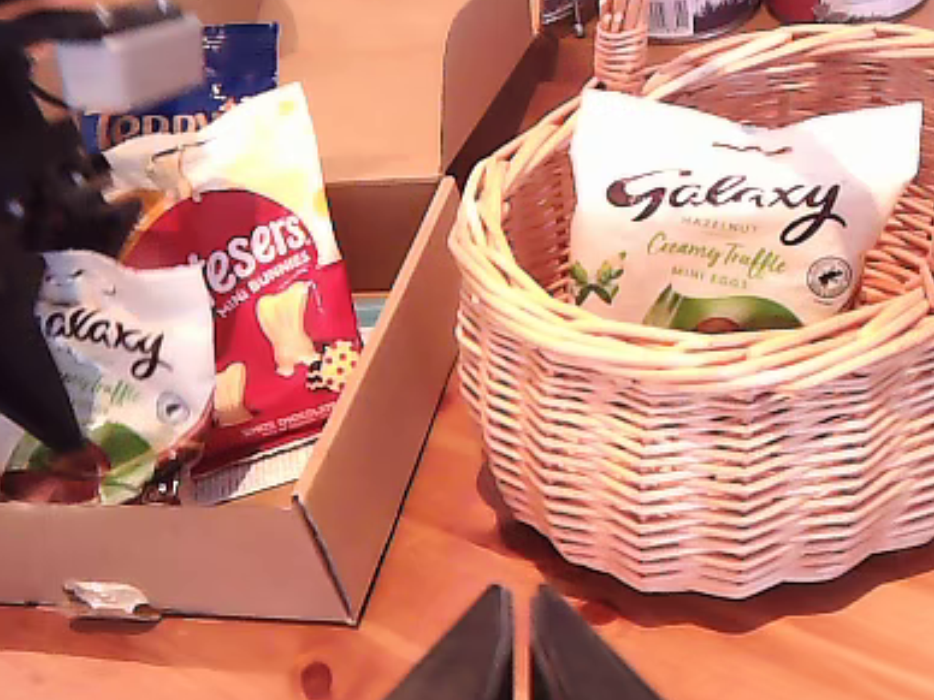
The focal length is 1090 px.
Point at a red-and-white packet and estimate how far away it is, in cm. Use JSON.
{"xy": [237, 210], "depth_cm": 44.7}
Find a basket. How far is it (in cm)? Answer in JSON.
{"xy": [745, 463], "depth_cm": 30.9}
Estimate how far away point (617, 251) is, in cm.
34.8
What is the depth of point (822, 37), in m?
0.412
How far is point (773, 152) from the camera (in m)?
0.333
